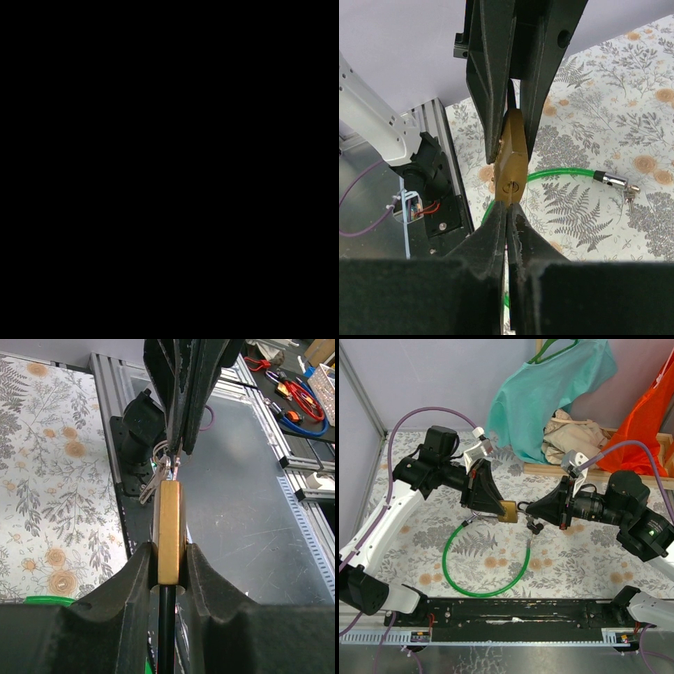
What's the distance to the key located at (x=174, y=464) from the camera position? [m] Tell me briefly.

Depth: 0.161m.

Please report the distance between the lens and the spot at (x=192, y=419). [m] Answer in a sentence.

Its depth is about 0.148m.

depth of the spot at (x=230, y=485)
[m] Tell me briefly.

Estimated at 0.719m.

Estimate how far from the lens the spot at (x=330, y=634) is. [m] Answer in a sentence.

That's 0.032m.

